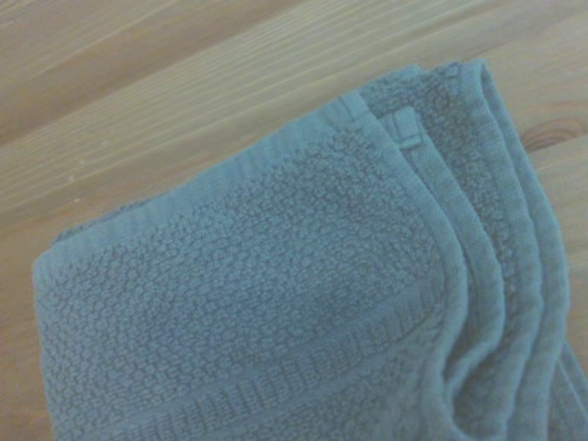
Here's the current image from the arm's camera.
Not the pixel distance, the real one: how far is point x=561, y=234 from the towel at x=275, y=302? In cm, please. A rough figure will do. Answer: Looks like 11cm.
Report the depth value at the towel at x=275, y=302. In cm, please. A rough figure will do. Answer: Its depth is about 22cm.
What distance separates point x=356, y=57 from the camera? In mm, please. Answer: The depth is 246mm.
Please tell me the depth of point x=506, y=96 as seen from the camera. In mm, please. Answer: Somewhere near 217mm.
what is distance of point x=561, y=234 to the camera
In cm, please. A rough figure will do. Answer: I'd say 20cm.
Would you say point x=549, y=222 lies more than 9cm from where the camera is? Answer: yes
